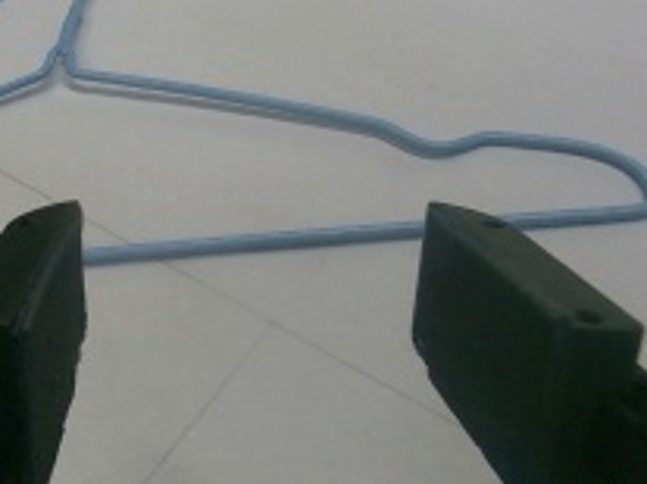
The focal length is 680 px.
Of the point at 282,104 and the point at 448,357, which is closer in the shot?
the point at 448,357

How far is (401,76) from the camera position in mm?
275

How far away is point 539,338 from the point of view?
80 millimetres

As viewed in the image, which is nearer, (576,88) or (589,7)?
(576,88)

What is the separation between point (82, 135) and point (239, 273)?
91 millimetres

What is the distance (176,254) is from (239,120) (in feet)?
0.222

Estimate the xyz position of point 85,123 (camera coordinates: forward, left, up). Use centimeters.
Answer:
(25.3, 9.2, 4.6)

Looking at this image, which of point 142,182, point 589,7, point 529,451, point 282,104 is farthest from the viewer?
point 589,7

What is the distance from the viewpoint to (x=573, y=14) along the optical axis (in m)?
0.304

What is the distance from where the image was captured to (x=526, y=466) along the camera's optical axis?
0.084 meters

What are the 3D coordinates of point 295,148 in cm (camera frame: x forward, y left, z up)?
(24.8, 1.1, 3.4)

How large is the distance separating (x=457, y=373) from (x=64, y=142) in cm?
19.7

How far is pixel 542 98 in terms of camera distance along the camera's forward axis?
0.269 metres

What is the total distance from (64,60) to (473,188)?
0.568 feet

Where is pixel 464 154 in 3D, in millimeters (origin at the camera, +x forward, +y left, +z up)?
(249, -47, 31)

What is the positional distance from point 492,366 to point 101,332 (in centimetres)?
13.6

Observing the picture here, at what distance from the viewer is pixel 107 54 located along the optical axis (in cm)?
28.1

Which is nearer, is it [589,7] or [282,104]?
[282,104]

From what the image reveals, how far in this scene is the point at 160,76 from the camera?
0.895 feet

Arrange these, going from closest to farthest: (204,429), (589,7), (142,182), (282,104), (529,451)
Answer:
1. (529,451)
2. (204,429)
3. (142,182)
4. (282,104)
5. (589,7)

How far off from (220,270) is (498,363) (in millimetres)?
135

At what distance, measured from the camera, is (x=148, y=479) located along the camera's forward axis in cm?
16.9

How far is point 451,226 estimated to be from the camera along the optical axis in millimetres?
97
